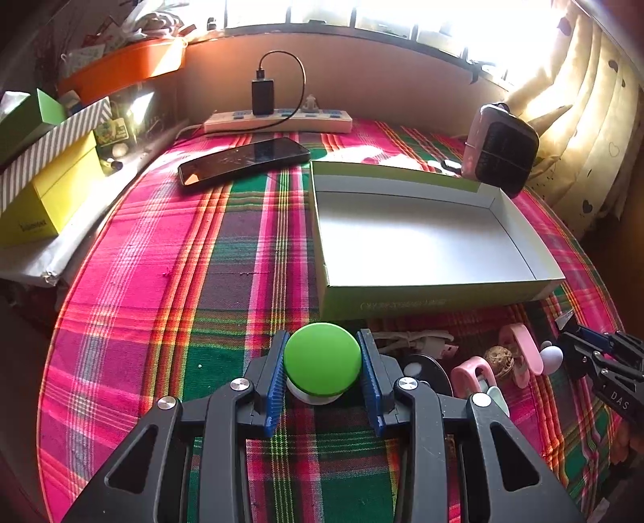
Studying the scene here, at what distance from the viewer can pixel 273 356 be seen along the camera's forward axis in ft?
0.31

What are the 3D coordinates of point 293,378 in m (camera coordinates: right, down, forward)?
(-0.011, 0.041, 0.090)

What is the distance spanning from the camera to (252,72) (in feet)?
1.28

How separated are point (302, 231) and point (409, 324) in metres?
0.11

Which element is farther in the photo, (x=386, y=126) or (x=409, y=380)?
(x=386, y=126)

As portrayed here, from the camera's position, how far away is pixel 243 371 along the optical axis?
0.13m

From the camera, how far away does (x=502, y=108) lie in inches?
9.71

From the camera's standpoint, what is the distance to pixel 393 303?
0.14m

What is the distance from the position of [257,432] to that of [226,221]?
183 mm

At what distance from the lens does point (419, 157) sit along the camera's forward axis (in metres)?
0.35

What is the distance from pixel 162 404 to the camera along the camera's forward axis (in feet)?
0.20

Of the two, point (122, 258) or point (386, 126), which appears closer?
point (122, 258)

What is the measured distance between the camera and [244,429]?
6.4 centimetres

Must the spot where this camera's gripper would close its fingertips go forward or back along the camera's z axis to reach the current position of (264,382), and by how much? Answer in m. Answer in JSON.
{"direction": "back", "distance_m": 0.052}

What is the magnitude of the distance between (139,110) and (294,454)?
0.54m

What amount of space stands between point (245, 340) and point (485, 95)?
2.315ft

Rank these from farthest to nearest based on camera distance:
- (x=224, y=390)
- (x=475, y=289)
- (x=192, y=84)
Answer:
(x=192, y=84), (x=475, y=289), (x=224, y=390)

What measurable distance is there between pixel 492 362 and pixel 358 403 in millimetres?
86

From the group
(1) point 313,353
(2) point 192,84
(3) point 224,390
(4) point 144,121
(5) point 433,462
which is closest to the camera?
(5) point 433,462

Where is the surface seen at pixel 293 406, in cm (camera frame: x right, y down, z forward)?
(-1.5, 7.1, 11.9)

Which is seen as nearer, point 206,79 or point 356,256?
point 356,256

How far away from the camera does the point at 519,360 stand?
0.13 m

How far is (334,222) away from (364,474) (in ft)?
0.62

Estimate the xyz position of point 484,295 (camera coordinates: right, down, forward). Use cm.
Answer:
(11.6, 1.6, 15.0)

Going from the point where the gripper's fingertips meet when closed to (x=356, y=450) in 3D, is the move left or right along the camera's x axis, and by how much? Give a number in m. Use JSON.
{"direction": "right", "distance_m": 0.018}

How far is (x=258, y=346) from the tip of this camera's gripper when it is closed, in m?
0.04

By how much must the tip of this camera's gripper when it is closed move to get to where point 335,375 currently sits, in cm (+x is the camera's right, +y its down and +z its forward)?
(0.6, 0.6, -3.8)
